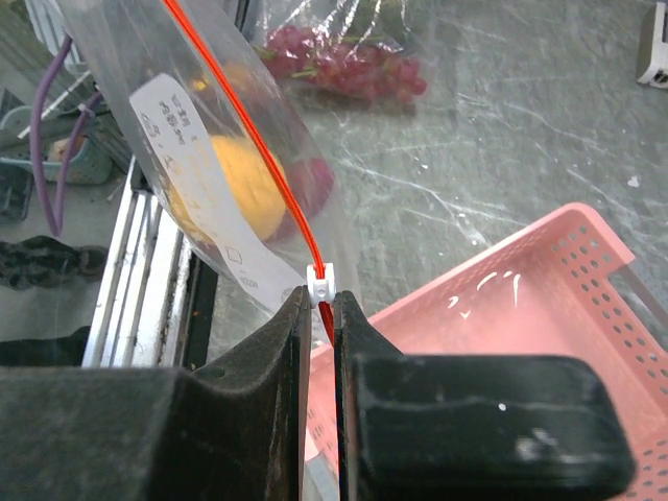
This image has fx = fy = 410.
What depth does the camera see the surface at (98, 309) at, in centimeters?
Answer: 40.7
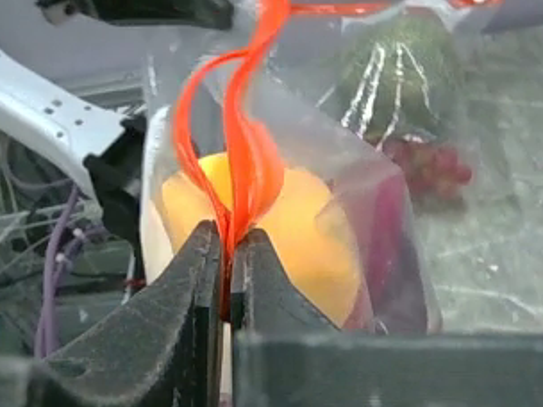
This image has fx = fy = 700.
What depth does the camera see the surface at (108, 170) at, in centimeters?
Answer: 55.0
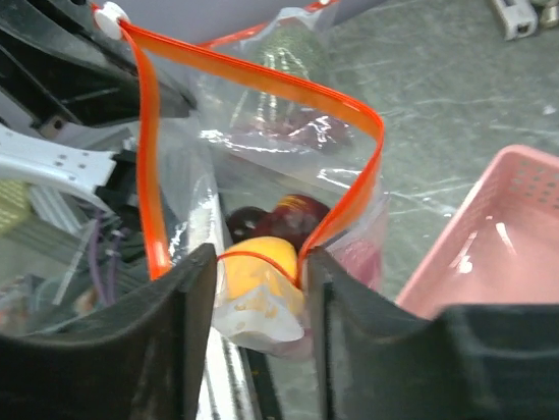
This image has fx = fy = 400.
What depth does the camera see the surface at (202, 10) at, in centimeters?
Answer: 62.7
